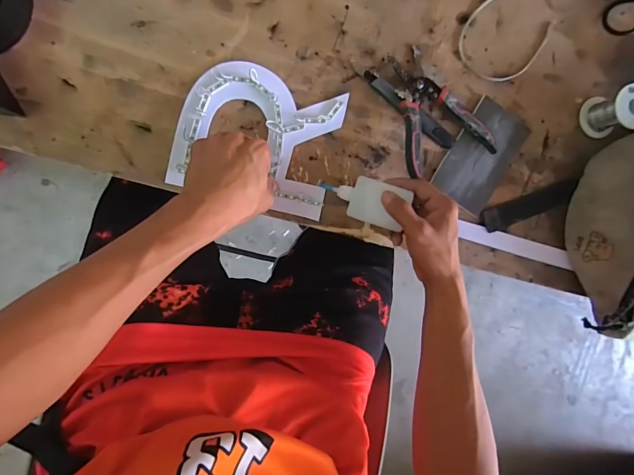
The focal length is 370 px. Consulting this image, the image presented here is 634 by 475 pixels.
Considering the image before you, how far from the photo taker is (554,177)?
1.631ft

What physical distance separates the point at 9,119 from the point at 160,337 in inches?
11.13

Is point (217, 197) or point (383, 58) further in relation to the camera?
point (383, 58)

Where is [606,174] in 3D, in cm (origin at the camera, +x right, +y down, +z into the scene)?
(36.7, -8.0, 47.3)

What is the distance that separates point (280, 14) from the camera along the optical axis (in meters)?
0.44

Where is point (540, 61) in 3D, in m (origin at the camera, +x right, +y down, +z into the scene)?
(0.292, -0.230, 0.488)

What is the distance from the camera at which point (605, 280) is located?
1.558ft

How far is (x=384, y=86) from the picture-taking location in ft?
1.48

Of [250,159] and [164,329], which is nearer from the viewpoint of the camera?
[250,159]

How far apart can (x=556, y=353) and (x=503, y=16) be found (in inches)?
52.93

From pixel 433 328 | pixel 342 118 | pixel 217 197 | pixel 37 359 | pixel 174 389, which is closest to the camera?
pixel 37 359

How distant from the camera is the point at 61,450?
34.0 cm

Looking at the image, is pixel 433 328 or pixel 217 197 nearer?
pixel 217 197

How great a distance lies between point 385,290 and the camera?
50.7cm

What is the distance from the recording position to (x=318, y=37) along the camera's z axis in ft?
1.47

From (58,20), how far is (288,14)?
250 millimetres

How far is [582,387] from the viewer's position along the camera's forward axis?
1.43m

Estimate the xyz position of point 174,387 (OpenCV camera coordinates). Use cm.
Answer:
(-13.8, 14.6, 36.2)

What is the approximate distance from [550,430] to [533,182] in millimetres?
1348

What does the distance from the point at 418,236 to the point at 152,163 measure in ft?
1.01

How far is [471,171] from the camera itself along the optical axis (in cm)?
47.7

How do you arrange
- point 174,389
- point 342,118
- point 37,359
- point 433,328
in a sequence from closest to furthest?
point 37,359
point 174,389
point 433,328
point 342,118

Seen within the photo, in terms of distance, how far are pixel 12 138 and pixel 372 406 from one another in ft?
1.77
